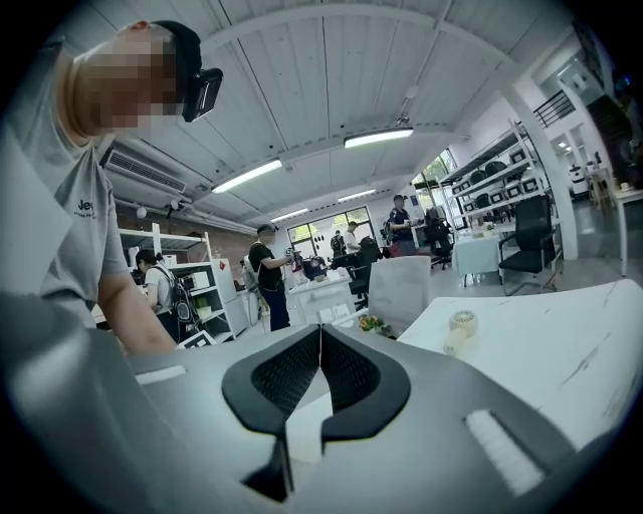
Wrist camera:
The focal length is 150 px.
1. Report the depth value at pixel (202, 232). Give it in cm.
306.2
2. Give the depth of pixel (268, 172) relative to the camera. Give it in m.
2.766
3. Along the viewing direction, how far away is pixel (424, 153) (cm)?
325.3
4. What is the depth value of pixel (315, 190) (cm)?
426.9
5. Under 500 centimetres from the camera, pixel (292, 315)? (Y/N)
Y.
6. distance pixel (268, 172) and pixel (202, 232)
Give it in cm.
213.3
